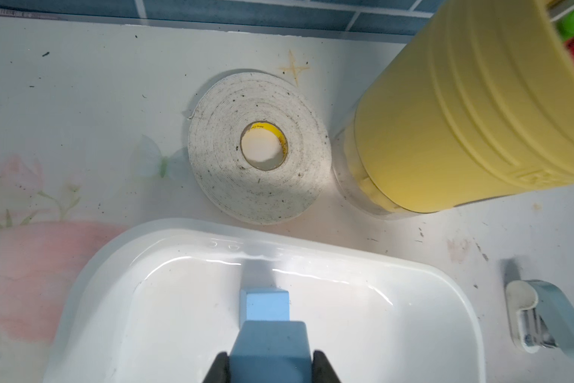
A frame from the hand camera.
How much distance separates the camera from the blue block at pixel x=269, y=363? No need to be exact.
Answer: 8 centimetres
